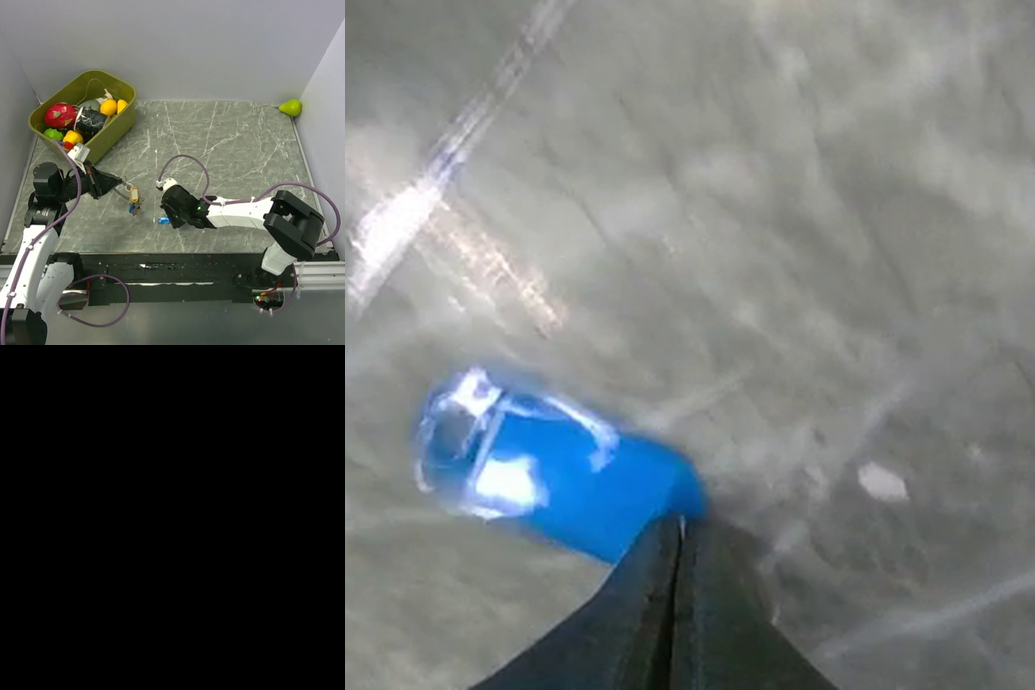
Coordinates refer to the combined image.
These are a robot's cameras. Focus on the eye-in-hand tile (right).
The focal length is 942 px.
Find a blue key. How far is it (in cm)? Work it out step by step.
Position in the image: (541, 466)
Opposite edges: (421, 421), (691, 517)
Span in pixels = √((691 - 421)² + (517 - 421)²) = 287 px
Real span ≈ 4.7 cm
Depth = focal length × real span / span in pixels = 942 × 4.7 / 287 = 15.4 cm
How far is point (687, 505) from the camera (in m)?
0.15
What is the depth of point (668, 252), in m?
0.14
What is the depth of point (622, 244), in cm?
14.5
